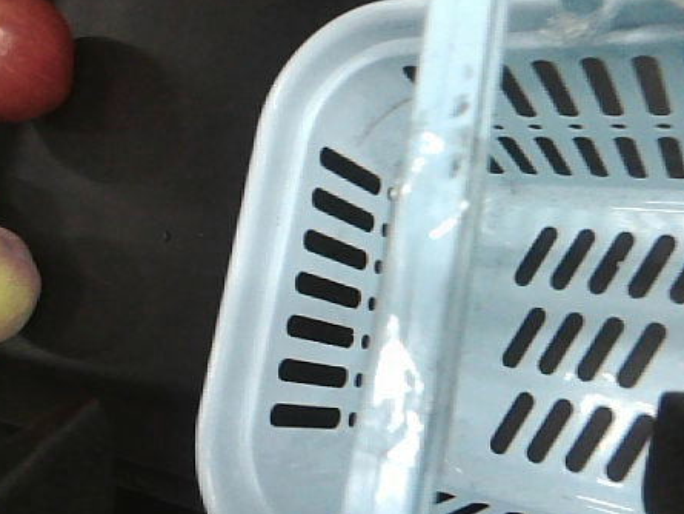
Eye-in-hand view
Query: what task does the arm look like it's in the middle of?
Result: probably putting fruit into the basket
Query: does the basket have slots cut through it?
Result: yes, lots of them
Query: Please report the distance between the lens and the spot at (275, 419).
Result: Around 11.3 inches
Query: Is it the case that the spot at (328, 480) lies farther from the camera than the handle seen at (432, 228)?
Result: Yes
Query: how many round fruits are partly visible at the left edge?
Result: two
